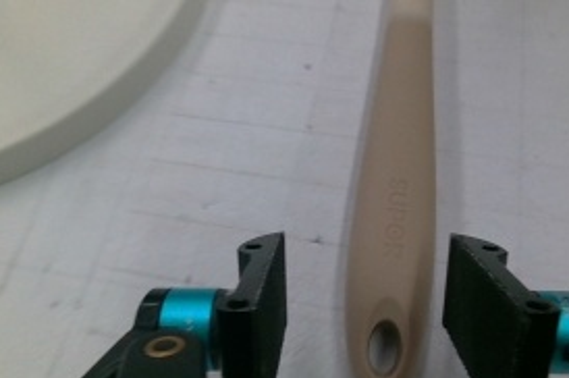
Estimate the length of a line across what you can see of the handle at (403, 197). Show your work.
Physical span: about 2.2 cm
Edges: (358, 195), (434, 200)
Apparent span = sqrt((434 - 358)^2 + (200 - 195)^2) = 76 px
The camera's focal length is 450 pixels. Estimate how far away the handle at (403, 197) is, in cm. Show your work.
Depth = focal length * physical span / apparent span = 450 * 2.2 / 76 = 13.0 cm
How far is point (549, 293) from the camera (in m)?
0.080
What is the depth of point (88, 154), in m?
0.156
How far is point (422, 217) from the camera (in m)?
0.127
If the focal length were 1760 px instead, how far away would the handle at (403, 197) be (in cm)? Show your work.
Depth = focal length * physical span / apparent span = 1760 * 2.2 / 76 = 50.9 cm
